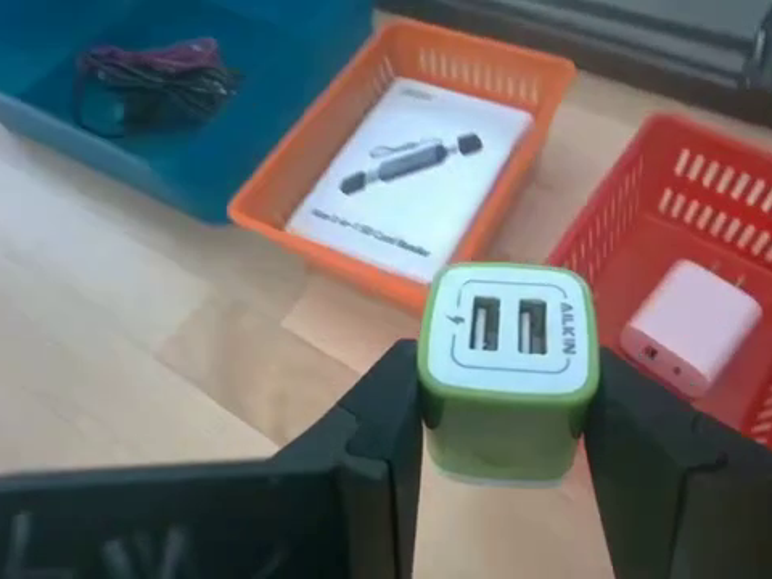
(1) If one sentence says the green charger is not left of centre and another says the green charger is not right of centre, which sentence is wrong, the second or the first?
Solution: the second
(2) To bring the green charger to the middle of the view, should the image content be dragged left or right?
Solution: left
